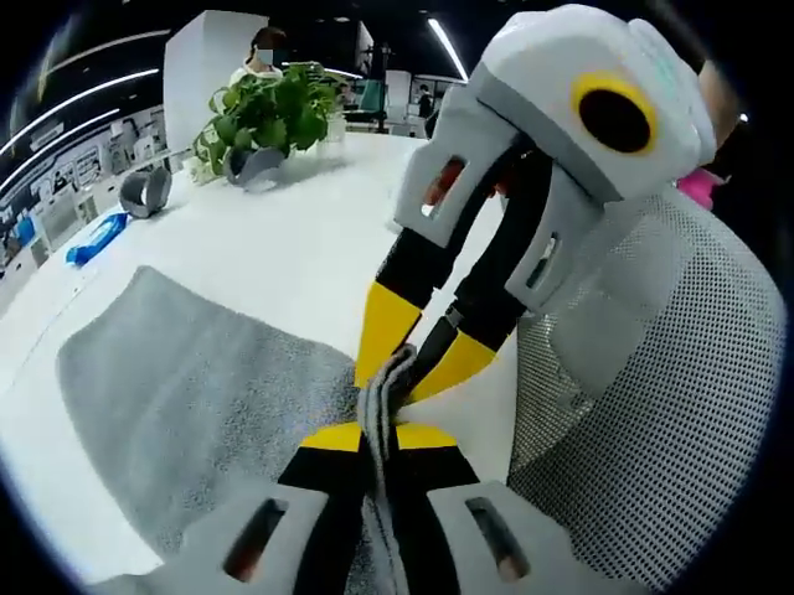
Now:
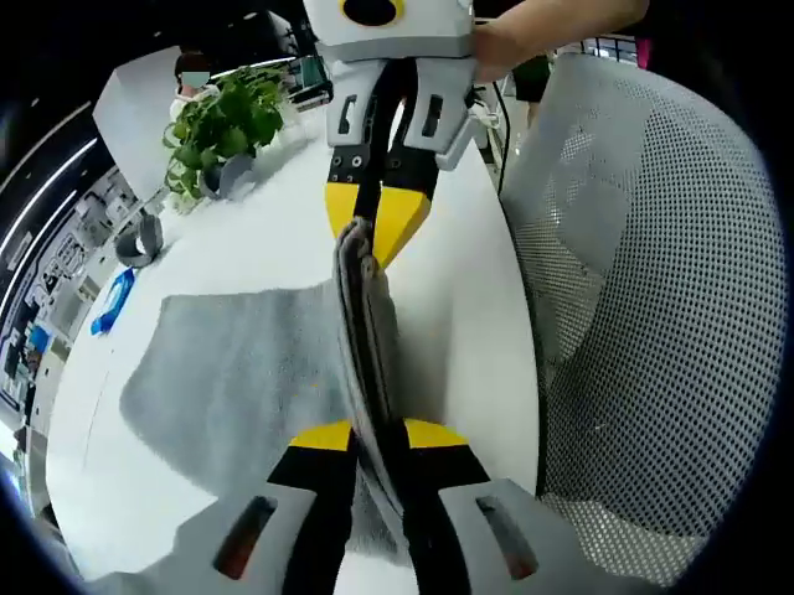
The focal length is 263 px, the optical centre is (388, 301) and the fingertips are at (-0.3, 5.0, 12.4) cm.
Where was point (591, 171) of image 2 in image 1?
[605, 285]
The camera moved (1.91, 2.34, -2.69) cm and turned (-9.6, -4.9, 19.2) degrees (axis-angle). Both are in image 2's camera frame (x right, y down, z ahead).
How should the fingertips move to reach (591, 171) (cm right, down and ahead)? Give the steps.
Match in image 1: (605, 285)
Lens distortion: too large to triangulate
Depth by eye ≈ 13.7 cm
Right of the camera ≈ 15.6 cm
Down from the camera ≈ -10.0 cm
Offset = (right, down, depth) − fingertips = (15.6, -10.0, 13.7) − (-0.3, 5.0, 12.4) = (15.9, -15.0, 1.3) cm
Is that point where the fingertips would close? no
